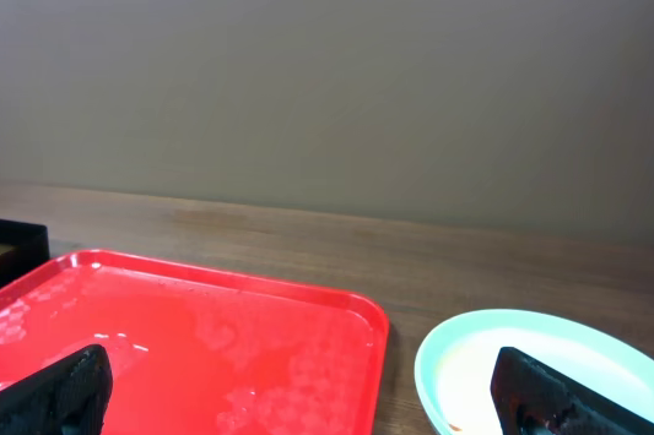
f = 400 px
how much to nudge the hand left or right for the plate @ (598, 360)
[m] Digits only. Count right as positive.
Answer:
0.249
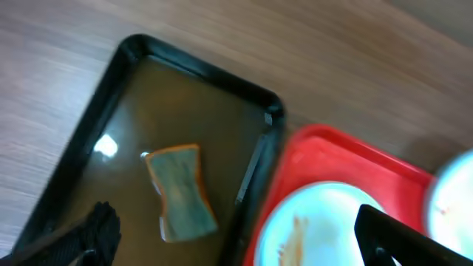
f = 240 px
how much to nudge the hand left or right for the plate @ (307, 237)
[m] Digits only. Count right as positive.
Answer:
0.087
